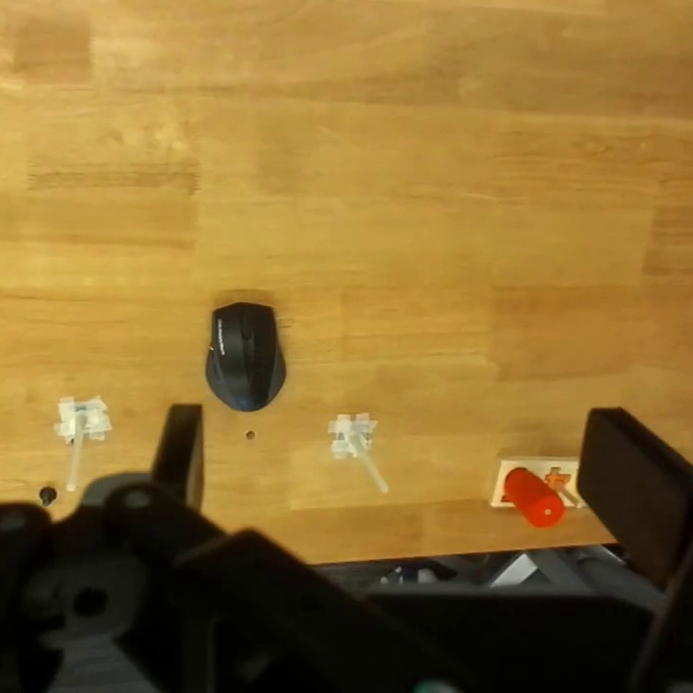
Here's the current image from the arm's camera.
<question>Any idea how wide the mouse is? No need to be exact.</question>
<answer>7 cm wide.</answer>
<question>How long is the mouse physically? No need to be exact.</question>
<answer>close to 9 cm</answer>
